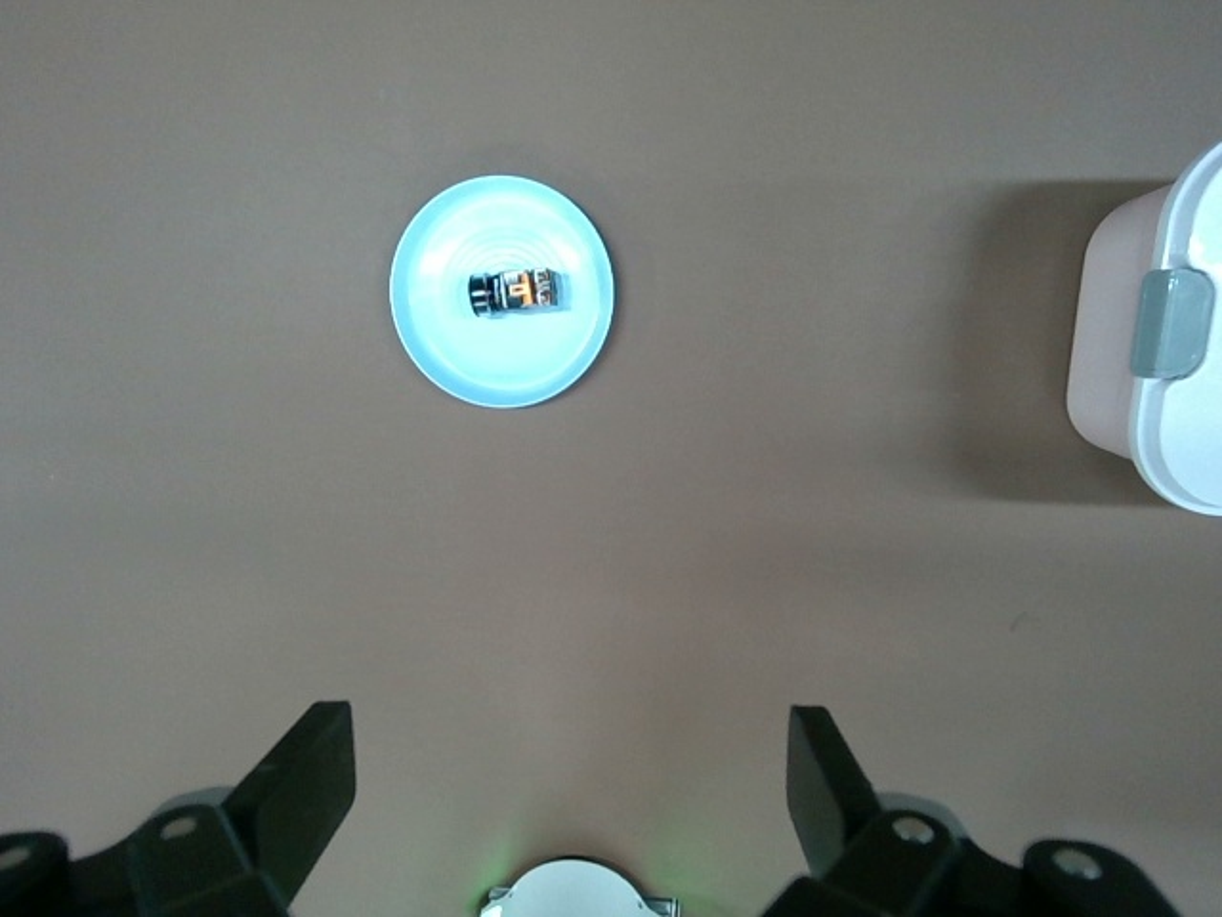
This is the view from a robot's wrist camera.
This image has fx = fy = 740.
| width of the blue plate at column 493, row 224 | 18.4 cm |
